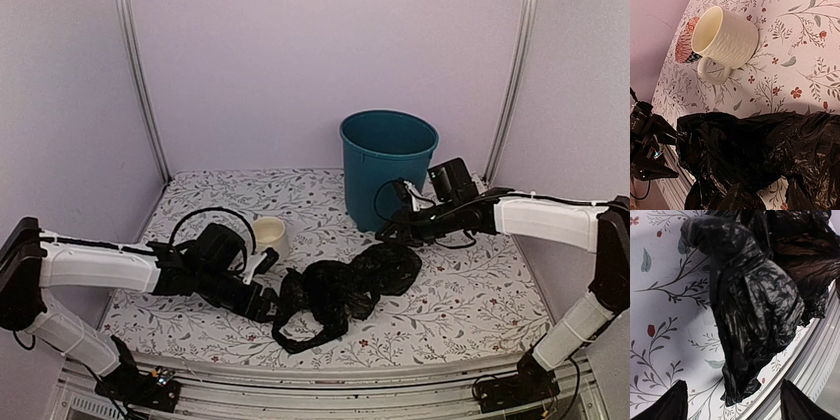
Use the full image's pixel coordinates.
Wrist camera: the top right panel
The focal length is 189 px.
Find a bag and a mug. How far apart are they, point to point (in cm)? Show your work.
Bag: at (804, 151), depth: about 13.0 cm
Mug: at (722, 35), depth: about 27.5 cm
Offset in the image plane: about 16.1 cm
Depth offset = 27.5 - 13.0 = 14.5 cm
Distance = sqrt(offset in the image plane^2 + depth offset^2) = sqrt(16.1^2 + 14.5^2) = 21.7 cm
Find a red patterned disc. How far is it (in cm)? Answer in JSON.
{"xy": [686, 41], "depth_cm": 45.2}
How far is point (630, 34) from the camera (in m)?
0.551
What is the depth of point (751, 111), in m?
0.310
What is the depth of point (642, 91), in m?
0.667
